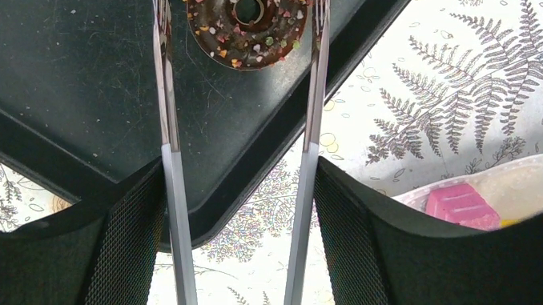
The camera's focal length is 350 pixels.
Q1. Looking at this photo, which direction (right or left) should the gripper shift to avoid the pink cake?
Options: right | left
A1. left

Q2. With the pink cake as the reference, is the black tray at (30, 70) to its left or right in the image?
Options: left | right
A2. left

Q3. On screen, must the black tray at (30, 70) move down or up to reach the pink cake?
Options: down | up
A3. down

